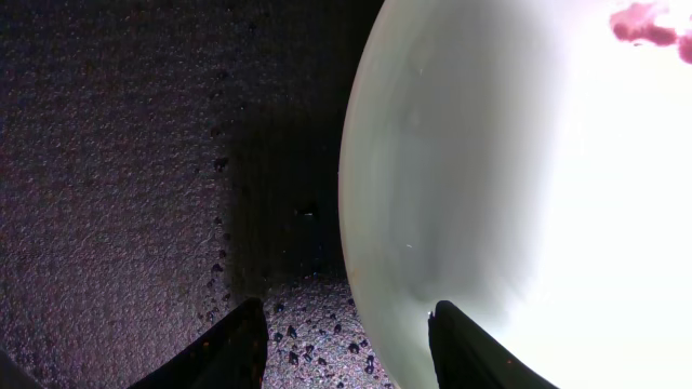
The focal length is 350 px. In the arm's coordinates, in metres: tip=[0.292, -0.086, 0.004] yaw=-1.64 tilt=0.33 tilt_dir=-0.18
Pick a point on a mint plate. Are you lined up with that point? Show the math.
Mint plate: at (519, 195)
Where the gripper would land: (344, 301)
Error right in the image ~ 0.052 m
Error up in the image ~ 0.033 m
Image right, in the arm's axes = (cos(yaw), sin(yaw)) = (cos(-1.64), sin(-1.64)) = (-0.069, -0.998)
Image up, in the arm's axes = (-sin(yaw), cos(yaw)) = (0.998, -0.069)
Move = error right * image right + error up * image up = 0.052 * (-0.069, -0.998) + 0.033 * (0.998, -0.069) = (0.029, -0.054) m
Goal = tip + move = (0.292, -0.086) + (0.029, -0.054) = (0.321, -0.140) m
Distance to move = sqrt(0.029**2 + (-0.054)**2) = 0.061 m
Lined up (within 0.02 m)? 0.061 >= 0.02, so no
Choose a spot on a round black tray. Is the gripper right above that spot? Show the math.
Round black tray: at (131, 162)
Where the gripper would land: (344, 301)
Error right in the image ~ -0.061 m
Error up in the image ~ 0.041 m
Image right, in the arm's axes = (cos(yaw), sin(yaw)) = (cos(-1.64), sin(-1.64)) = (-0.069, -0.998)
Image up, in the arm's axes = (-sin(yaw), cos(yaw)) = (0.998, -0.069)
Move = error right * image right + error up * image up = -0.061 * (-0.069, -0.998) + 0.041 * (0.998, -0.069) = (0.045, 0.058) m
Goal = tip + move = (0.292, -0.086) + (0.045, 0.058) = (0.337, -0.028) m
Distance to move = sqrt(0.045**2 + 0.058**2) = 0.073 m
Lined up (within 0.02 m)? 0.073 >= 0.02, so no
